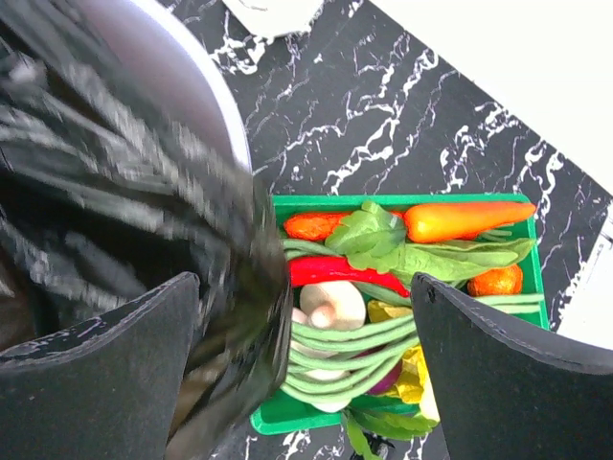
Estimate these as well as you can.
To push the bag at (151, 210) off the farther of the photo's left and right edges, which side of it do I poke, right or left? left
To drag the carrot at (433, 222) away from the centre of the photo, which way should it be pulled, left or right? right
